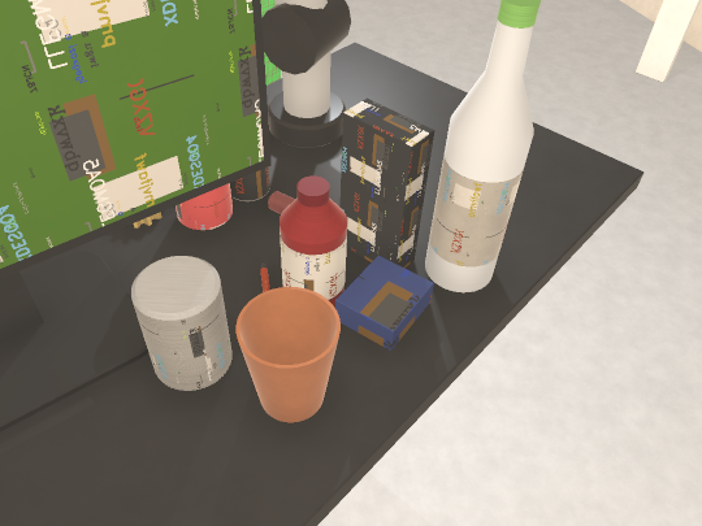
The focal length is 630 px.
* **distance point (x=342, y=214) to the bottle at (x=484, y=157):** 14 cm
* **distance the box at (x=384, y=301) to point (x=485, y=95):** 22 cm
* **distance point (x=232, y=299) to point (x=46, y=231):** 19 cm
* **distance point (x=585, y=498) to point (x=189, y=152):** 132 cm
